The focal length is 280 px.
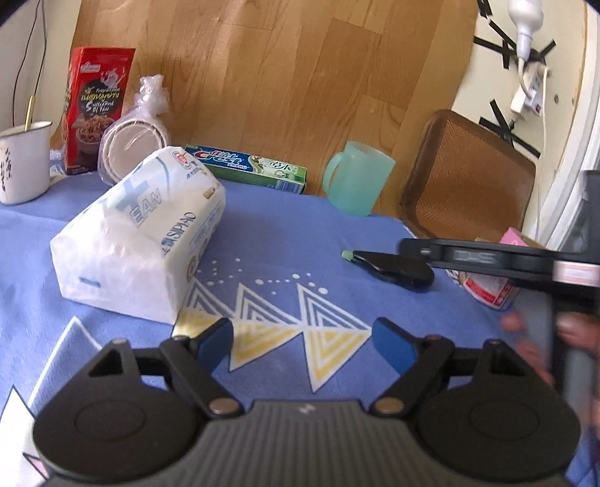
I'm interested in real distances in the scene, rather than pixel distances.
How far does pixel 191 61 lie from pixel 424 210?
50.4 centimetres

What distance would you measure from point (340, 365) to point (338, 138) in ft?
1.328

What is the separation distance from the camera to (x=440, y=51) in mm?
361

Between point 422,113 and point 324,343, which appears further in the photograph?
point 422,113

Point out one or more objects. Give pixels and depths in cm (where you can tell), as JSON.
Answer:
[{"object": "soft tissue pack", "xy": [139, 232], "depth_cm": 12.3}, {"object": "bag", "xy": [135, 139], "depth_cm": 27.0}, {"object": "white mug", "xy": [23, 161]}, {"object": "blue cloth", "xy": [285, 232], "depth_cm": 29.2}]

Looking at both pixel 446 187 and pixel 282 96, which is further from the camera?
pixel 446 187

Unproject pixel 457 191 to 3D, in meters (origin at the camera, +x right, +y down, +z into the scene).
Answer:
(0.295, -0.130, 0.482)

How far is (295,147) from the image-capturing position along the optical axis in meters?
0.459

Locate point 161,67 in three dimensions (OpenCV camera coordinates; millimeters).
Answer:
(-252, -327, 349)

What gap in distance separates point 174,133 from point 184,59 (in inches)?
5.42

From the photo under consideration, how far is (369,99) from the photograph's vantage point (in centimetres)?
41.9

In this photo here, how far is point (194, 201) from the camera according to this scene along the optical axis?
7.65 inches

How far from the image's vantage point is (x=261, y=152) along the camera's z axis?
45.7 centimetres

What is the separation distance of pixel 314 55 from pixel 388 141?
0.204 meters

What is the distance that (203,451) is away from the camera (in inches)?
1.59

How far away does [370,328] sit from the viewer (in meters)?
0.198

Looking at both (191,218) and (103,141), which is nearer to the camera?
(191,218)

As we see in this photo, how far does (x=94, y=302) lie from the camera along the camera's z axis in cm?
13.0
